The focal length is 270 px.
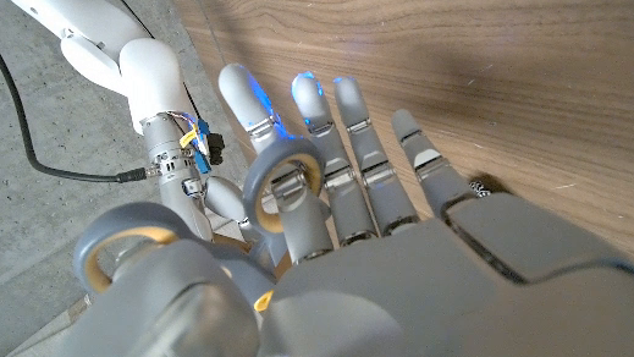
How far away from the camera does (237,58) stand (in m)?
0.570

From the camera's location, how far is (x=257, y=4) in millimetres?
397

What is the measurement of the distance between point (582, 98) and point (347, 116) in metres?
0.150

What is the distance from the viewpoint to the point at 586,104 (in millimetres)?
161

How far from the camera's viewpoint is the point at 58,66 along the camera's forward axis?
0.638 meters

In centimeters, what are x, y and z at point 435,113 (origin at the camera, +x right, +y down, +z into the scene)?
(11.1, -5.6, 25.0)

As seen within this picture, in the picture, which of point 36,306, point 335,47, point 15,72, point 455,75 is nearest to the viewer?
point 455,75

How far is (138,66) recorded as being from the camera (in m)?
0.341

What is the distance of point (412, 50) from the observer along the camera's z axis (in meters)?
0.235

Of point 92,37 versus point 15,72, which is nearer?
point 92,37

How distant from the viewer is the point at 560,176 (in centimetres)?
19.4

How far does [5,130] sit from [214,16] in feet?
1.785

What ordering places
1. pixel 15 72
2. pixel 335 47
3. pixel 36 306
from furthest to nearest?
pixel 36 306
pixel 15 72
pixel 335 47

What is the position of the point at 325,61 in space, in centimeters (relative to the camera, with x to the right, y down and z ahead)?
(1.1, -13.6, 34.1)

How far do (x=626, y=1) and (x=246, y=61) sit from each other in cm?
52.4

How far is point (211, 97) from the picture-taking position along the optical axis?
0.876 meters

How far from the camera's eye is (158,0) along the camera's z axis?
0.702 meters

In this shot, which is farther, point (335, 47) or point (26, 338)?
point (26, 338)

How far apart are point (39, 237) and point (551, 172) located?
1.080 m

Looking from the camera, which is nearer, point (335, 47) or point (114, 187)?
point (335, 47)

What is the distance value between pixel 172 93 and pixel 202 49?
0.455m

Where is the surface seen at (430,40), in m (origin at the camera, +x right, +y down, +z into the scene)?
(0.093, -0.103, 0.217)

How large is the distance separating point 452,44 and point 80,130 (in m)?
0.873
